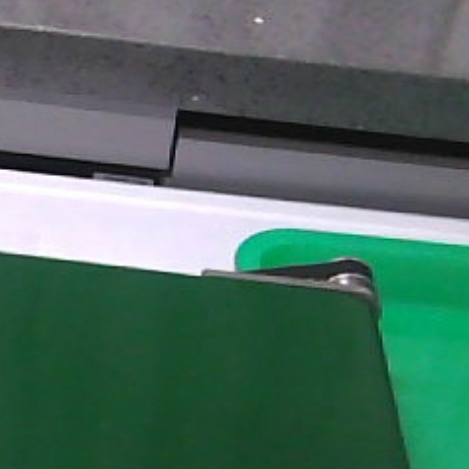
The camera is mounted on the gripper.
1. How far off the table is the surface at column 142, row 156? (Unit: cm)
2.0 centimetres.
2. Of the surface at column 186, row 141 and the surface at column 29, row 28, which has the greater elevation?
The surface at column 29, row 28.
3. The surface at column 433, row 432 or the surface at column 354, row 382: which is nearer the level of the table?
The surface at column 433, row 432.
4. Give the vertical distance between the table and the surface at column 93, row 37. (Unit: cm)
9.4 centimetres.
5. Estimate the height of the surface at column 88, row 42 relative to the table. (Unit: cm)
9.1 centimetres.
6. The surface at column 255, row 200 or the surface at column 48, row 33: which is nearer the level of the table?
The surface at column 255, row 200.
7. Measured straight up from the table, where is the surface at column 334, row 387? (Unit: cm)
6.5 centimetres.
